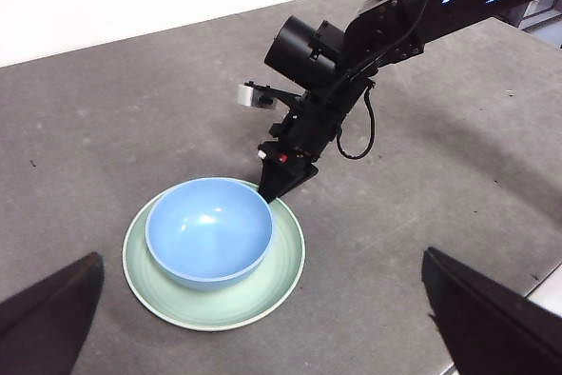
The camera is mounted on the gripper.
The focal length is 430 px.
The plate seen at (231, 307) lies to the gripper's left.
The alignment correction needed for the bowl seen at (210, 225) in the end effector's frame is 65 mm to the left and 179 mm down.
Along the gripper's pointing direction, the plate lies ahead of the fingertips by 260 mm.
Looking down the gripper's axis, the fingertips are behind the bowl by 341 mm.
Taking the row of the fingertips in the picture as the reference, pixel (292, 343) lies below it.
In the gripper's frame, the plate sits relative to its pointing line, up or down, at 231 mm down.
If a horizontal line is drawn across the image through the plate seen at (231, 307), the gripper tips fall above it.
